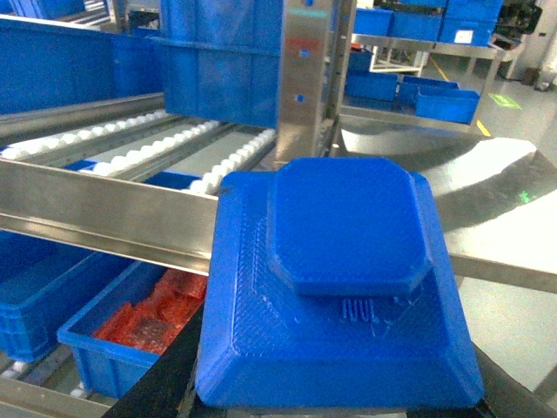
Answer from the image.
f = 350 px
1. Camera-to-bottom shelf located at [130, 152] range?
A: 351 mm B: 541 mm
B: 541 mm
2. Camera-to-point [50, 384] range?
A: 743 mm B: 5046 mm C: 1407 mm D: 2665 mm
A: 743 mm
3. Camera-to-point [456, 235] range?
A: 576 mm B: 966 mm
A: 576 mm
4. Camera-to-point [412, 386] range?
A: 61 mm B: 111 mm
A: 61 mm
